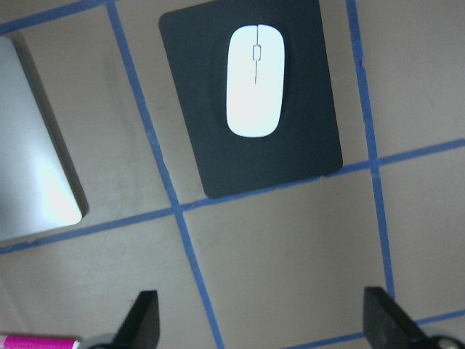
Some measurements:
Q: How far should the end effector advance along its axis to be level with the mouse at (256,52)? Use a full sentence.
A: The approach depth from the fingertips to the mouse at (256,52) is about 19.7 cm.
